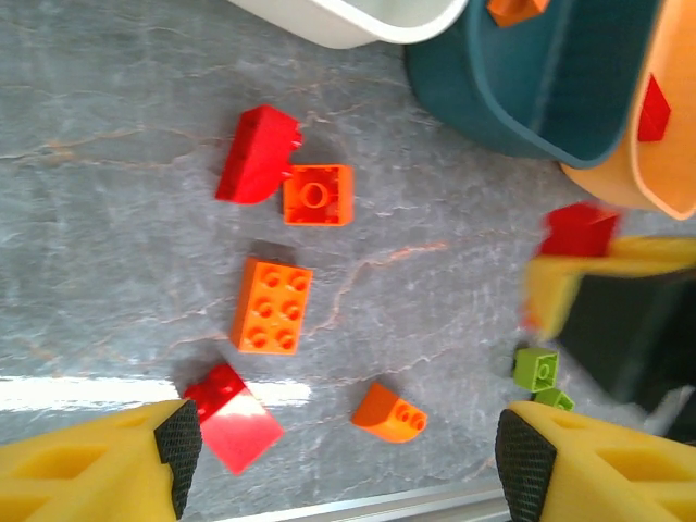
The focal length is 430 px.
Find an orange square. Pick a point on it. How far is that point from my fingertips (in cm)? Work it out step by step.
Where the fingertips would meet: at (348, 420), depth: about 9.4 cm
Orange square: at (318, 195), depth: about 22.7 cm
Forward = object depth - fingertip depth = 22.7 - 9.4 = 13.3 cm
Right of the fingertips: about -1.4 cm
Down from the fingertips: about -7.0 cm
Total distance = sqrt(forward^2 + right^2 + down^2) = sqrt(13.3^2 + (-1.4)^2 + (-7.0)^2) = 15.1 cm
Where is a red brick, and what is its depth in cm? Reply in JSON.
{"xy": [654, 109], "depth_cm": 38.3}
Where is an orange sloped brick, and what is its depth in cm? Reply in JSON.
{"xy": [388, 412], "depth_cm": 27.1}
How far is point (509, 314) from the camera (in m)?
0.363
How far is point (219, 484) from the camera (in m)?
0.246
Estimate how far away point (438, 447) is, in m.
0.342
